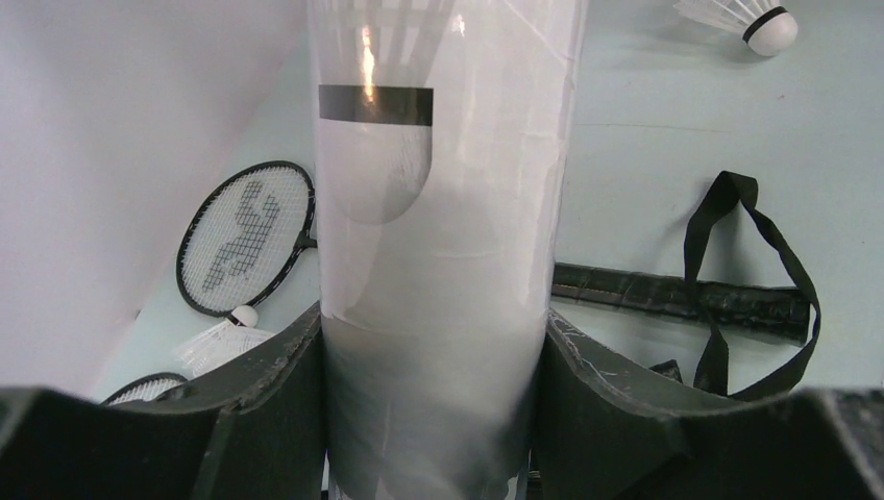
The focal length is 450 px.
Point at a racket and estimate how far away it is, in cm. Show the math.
Location: (247, 240)
Edge pixels: (186, 302), (306, 173)
Size in the image = √((306 − 186)² + (302 − 173)²) = 176 px
True size ≈ 21.3 cm
Distance = focal length × true size / size in the image = 450 × 21.3 / 176 = 54.5 cm
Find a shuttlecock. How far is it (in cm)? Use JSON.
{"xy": [382, 33], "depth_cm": 7.3}
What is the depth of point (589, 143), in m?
0.351
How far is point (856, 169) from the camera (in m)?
0.256
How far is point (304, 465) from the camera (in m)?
0.087
